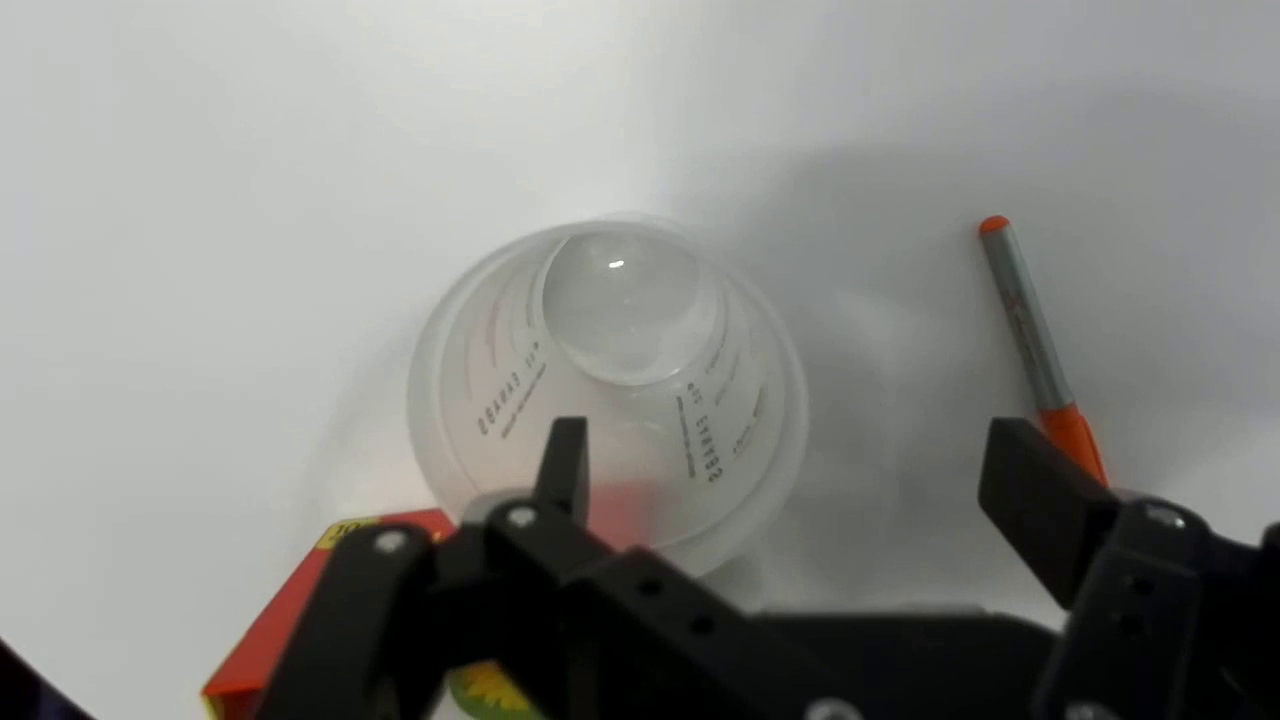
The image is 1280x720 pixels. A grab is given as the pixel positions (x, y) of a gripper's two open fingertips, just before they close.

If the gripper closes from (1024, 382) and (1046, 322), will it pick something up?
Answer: No

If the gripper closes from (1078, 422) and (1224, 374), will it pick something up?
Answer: No

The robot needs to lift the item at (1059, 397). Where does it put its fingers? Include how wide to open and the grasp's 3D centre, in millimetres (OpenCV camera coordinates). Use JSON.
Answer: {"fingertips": [[990, 363], [1075, 326]], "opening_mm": 33, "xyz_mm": [145, -6, 277]}

